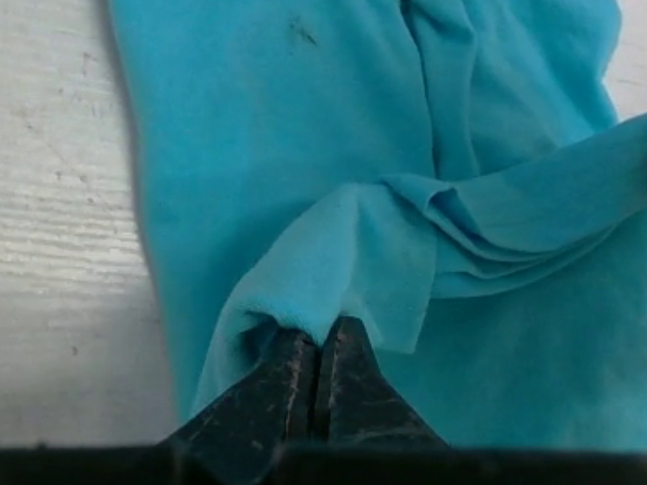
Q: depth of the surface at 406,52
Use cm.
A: ~23cm.
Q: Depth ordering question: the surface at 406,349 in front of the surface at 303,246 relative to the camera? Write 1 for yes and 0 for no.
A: 0
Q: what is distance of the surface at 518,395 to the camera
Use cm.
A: ~22cm.
